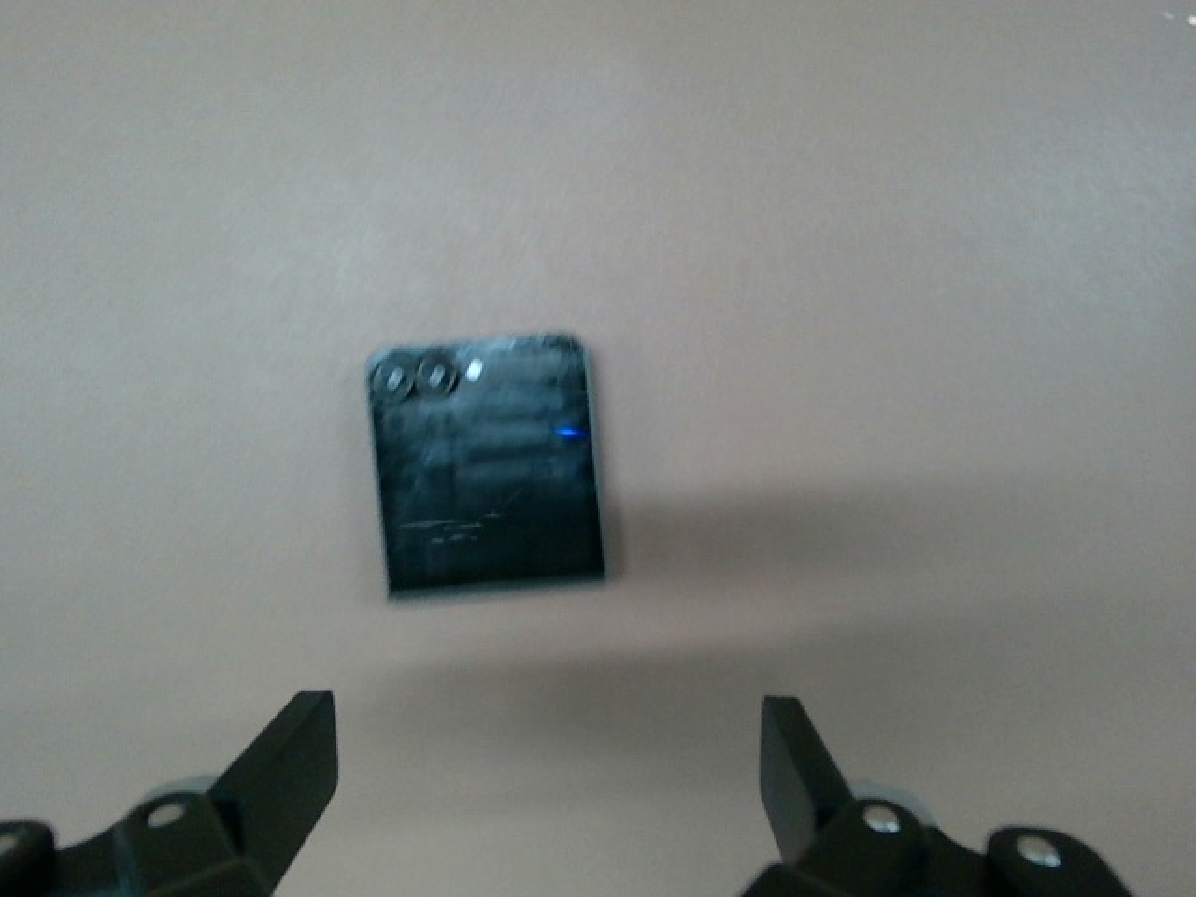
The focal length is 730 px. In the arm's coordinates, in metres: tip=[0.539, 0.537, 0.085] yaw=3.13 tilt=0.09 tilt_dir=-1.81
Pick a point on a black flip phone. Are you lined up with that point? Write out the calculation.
Black flip phone: at (483, 421)
Going straight down, the gripper lands at: (564, 615)
Error right in the picture ≈ -0.026 m
Error up in the picture ≈ 0.068 m
Picture right, in the arm's axes = (cos(yaw), sin(yaw)) = (cos(3.13), sin(3.13)) = (-1.000, 0.012)
Picture up, in the arm's axes = (-sin(yaw), cos(yaw)) = (-0.012, -1.000)
Move = error right × picture right + error up × picture up = -0.026 × (-1.000, 0.012) + 0.068 × (-0.012, -1.000) = (0.025, -0.068) m
Target = tip + move = (0.539, 0.537) + (0.025, -0.068) = (0.564, 0.469) m
Length of the move = √(0.025² + (-0.068)²) = 0.072 m
Lined up (within 0.02 m)? 0.072 ≥ 0.02, so no
